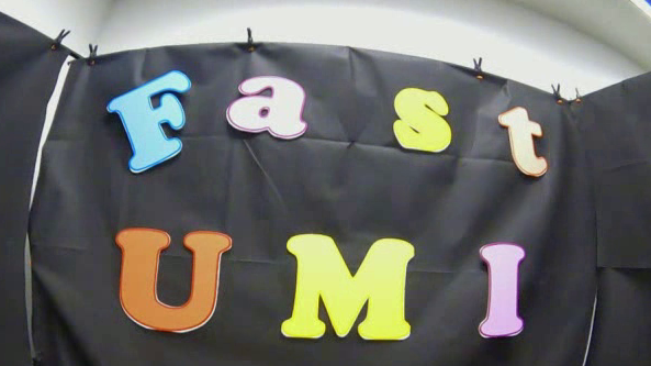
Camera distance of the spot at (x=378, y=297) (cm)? 82.5 cm
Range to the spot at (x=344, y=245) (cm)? 86.5 cm
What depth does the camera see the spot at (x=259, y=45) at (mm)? 1037 mm
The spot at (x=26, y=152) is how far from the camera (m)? 0.717 m
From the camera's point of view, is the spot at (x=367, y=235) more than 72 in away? no
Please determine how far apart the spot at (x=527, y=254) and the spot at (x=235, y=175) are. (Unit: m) 0.830 m
